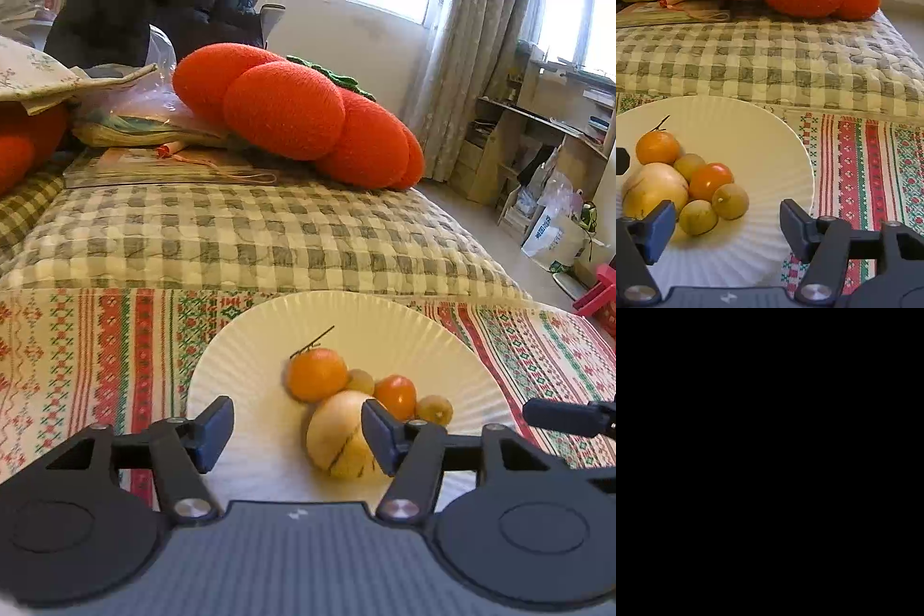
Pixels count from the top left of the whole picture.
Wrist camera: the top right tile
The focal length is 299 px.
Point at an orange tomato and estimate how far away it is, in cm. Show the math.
Location: (710, 180)
Endpoints: (690, 196), (726, 166)
Apparent size = √((726 - 690)² + (196 - 166)²) = 47 px
Actual size ≈ 3.6 cm
Distance from the camera = focal length × actual size / apparent size = 299 × 3.6 / 47 = 22.9 cm
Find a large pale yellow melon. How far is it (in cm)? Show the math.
Location: (655, 189)
Endpoints: (623, 196), (687, 181)
Apparent size = √((687 - 623)² + (196 - 181)²) = 66 px
Actual size ≈ 5.0 cm
Distance from the camera = focal length × actual size / apparent size = 299 × 5.0 / 66 = 22.7 cm
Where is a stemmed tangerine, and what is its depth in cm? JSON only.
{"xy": [658, 147], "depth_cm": 24.4}
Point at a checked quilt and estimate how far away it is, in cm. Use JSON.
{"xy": [729, 57], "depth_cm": 32.8}
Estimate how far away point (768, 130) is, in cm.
25.2
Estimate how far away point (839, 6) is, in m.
0.36
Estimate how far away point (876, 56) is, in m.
0.30
